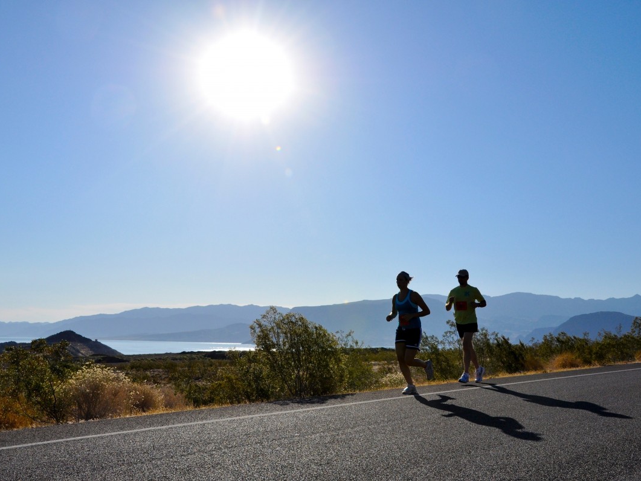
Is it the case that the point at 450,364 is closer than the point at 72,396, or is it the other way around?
the point at 72,396

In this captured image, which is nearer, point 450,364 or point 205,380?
point 450,364

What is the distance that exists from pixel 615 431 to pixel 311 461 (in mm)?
3112

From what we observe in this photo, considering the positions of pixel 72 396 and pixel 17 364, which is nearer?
pixel 72 396

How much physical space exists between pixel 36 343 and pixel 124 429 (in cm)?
652

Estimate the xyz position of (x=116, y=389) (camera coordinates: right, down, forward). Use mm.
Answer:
(-3442, 2521, 7950)

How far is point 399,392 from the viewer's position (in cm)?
807

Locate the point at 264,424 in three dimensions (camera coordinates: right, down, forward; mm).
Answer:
(-613, 2038, 5202)

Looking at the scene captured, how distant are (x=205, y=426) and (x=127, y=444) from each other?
38.8 inches

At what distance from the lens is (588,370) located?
1216cm

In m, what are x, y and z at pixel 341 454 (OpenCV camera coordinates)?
(0.17, 1.74, 3.82)

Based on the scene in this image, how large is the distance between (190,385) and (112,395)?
11298 mm

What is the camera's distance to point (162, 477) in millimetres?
3291

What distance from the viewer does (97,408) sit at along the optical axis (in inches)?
294

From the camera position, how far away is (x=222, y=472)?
3.37m

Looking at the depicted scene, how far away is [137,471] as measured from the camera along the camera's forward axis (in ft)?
11.3

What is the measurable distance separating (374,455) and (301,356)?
21.9ft

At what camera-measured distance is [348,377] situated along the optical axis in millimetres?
12588

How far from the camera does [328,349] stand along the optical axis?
10.7 m

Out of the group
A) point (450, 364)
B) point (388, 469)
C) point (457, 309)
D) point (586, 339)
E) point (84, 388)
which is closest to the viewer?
point (388, 469)

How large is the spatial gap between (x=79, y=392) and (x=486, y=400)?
6257 mm

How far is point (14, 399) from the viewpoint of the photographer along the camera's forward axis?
878 centimetres

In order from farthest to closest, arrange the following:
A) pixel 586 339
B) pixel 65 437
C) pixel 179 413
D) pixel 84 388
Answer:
pixel 586 339
pixel 84 388
pixel 179 413
pixel 65 437
